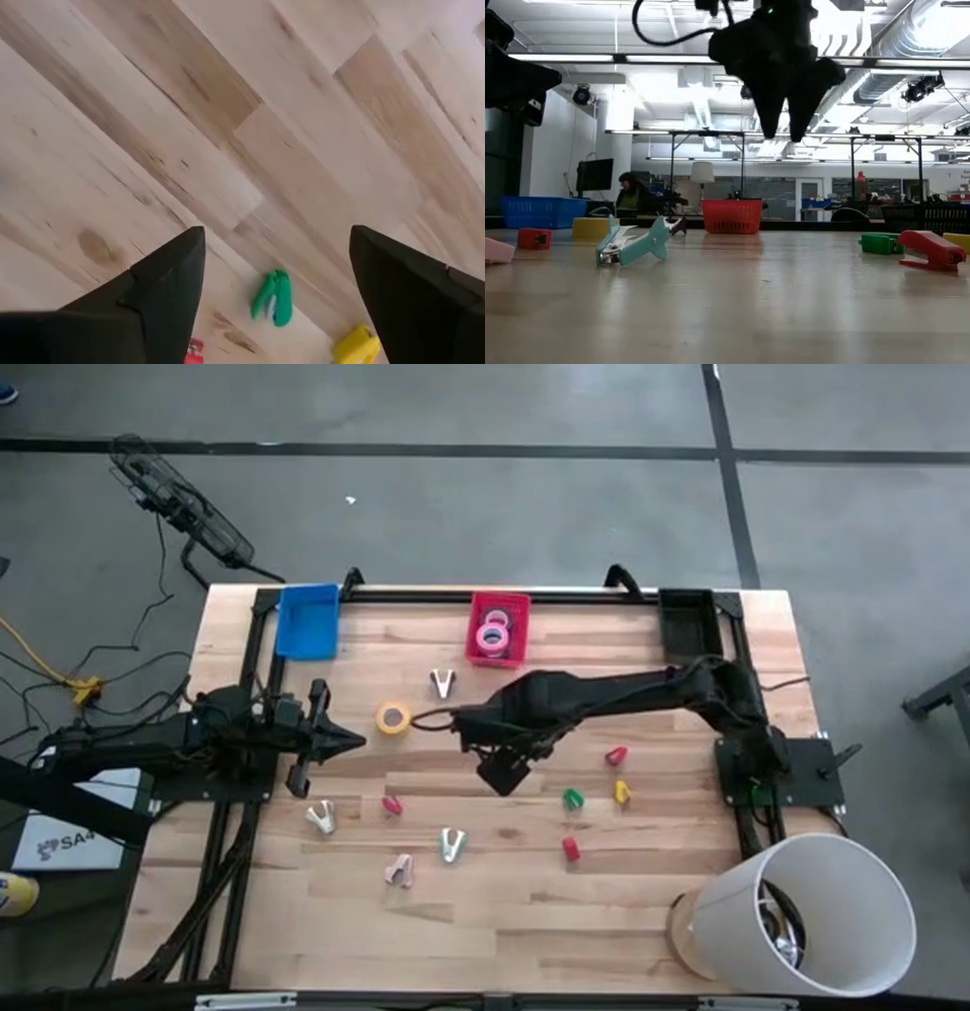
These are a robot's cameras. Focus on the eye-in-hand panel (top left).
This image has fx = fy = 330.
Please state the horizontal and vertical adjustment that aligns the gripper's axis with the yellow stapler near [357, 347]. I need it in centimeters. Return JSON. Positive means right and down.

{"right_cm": 7, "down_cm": 15}

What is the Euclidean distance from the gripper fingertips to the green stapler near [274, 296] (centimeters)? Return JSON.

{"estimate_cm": 14}

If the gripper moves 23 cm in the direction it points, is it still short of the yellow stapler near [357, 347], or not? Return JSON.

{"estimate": false}

